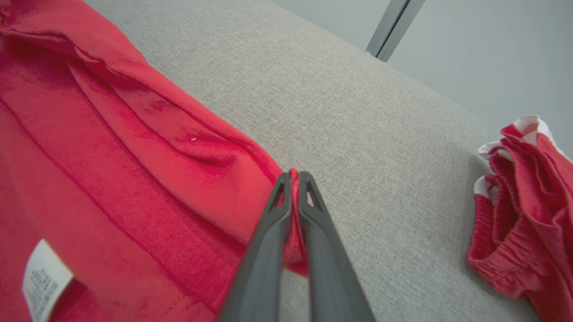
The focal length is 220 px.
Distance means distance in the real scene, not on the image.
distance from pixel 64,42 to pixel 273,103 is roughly 0.149 m
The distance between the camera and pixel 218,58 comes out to 0.222 m.
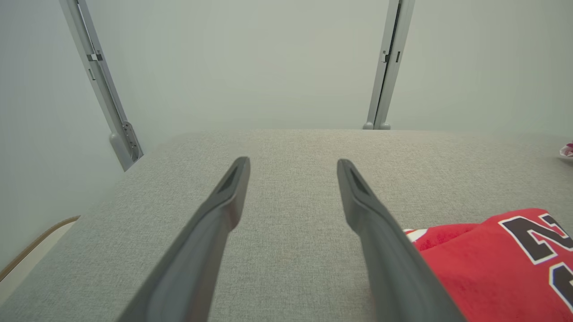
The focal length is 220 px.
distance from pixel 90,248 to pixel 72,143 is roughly 0.532 m
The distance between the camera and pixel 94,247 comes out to 0.250 m.
